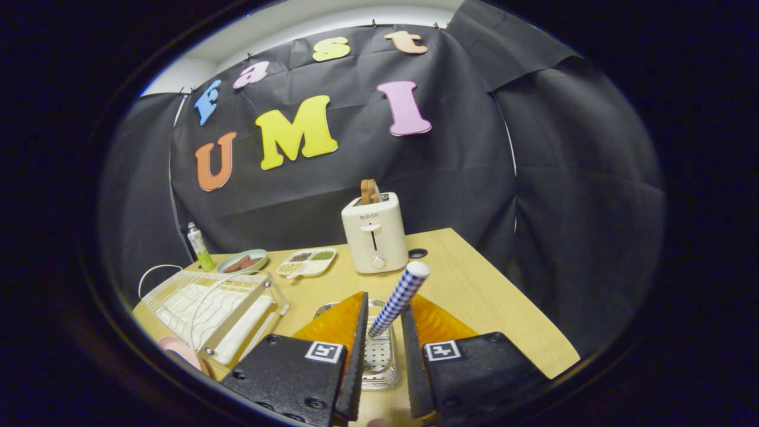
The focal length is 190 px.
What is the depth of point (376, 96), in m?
0.630
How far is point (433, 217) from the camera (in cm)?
74.6
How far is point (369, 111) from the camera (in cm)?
64.3
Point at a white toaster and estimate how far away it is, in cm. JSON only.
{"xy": [372, 221], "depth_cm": 37.2}
